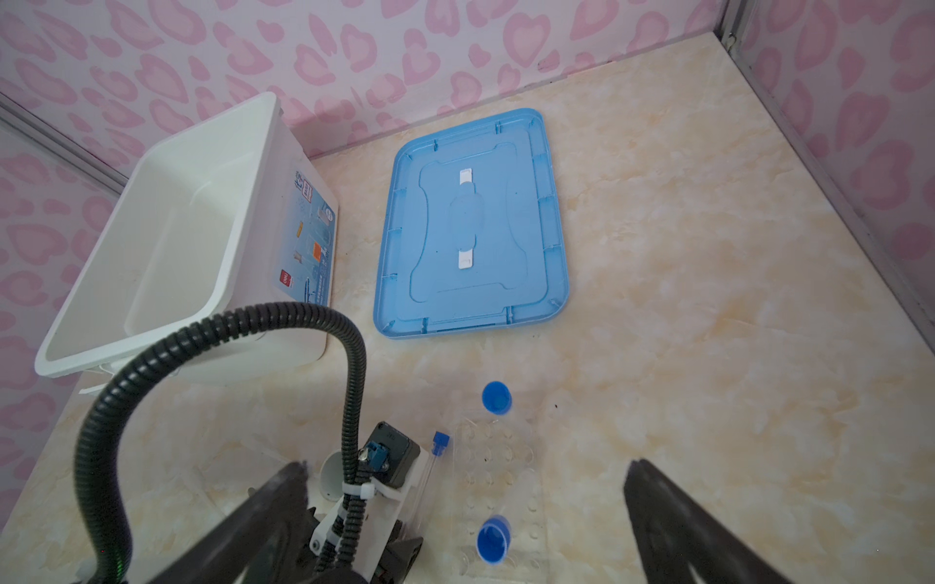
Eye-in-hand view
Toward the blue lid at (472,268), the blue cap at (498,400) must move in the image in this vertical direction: up.
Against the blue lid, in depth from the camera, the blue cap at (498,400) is closer.
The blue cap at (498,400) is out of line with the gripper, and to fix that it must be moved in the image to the left.
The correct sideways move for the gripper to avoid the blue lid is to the left.
